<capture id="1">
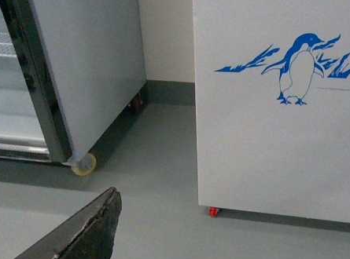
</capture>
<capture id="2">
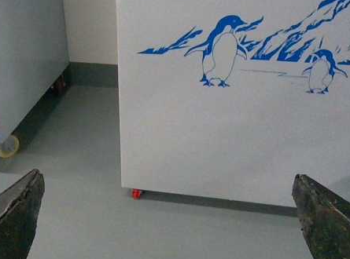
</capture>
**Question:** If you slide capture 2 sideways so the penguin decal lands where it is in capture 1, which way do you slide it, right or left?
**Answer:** right

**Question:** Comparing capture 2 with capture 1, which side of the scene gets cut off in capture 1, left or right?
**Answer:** right

